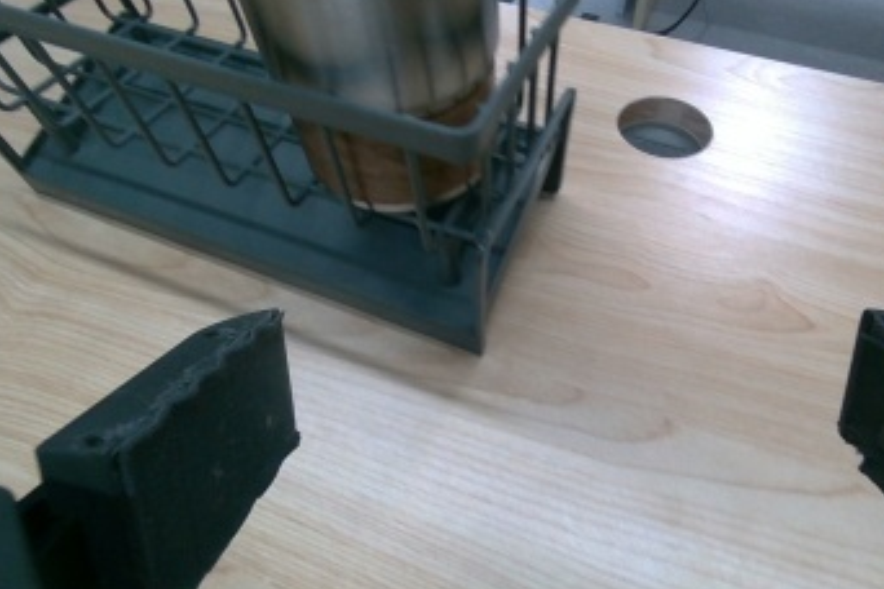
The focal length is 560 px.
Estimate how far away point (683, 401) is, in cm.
20.7
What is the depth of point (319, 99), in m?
0.142
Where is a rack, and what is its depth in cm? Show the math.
Position in the image: (166, 148)
Edge pixels: (14, 166), (562, 166)
Span in the image = 562 − 14 = 548 px
Physical span ≈ 24.5 cm
Depth = focal length × physical span ÷ span in the image = 560 × 24.5 ÷ 548 = 25.0 cm
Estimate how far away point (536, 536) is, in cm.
18.0
